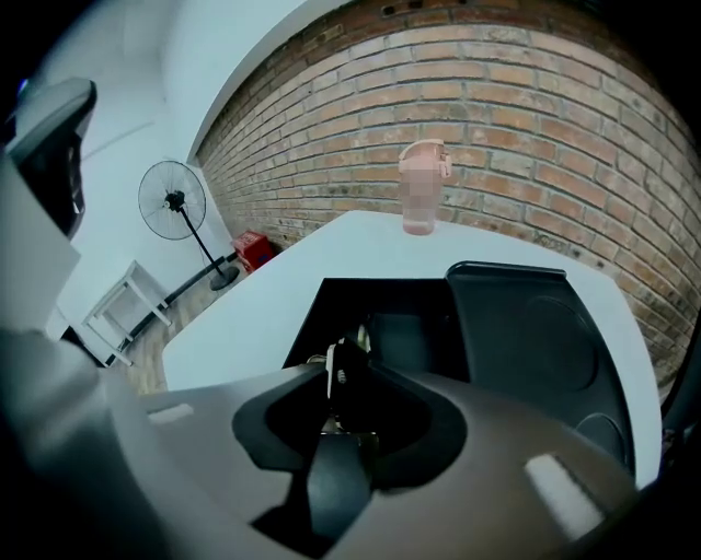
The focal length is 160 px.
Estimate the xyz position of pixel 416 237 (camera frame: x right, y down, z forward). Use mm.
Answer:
(147, -91, 339)

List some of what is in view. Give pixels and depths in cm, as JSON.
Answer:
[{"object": "pink bottle", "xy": [422, 186], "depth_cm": 27.5}]

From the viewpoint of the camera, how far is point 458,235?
1.064ft

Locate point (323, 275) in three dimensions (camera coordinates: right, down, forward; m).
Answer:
(-0.045, -0.008, 0.289)

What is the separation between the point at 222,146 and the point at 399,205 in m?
1.451

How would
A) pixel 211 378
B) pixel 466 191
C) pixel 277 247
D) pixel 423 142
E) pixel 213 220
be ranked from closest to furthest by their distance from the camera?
pixel 211 378 → pixel 423 142 → pixel 466 191 → pixel 277 247 → pixel 213 220

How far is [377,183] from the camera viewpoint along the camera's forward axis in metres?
0.532

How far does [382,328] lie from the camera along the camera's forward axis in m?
0.185

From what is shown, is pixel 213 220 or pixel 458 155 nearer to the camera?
pixel 458 155

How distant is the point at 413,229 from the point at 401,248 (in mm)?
69

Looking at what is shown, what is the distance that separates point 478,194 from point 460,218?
91 millimetres

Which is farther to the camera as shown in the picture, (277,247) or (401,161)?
(277,247)

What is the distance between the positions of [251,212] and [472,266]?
155.2 centimetres

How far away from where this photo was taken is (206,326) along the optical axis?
231 millimetres

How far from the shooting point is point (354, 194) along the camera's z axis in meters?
0.614

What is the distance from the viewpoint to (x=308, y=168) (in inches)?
25.68

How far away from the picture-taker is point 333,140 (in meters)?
0.507

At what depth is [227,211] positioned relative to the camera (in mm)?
1579
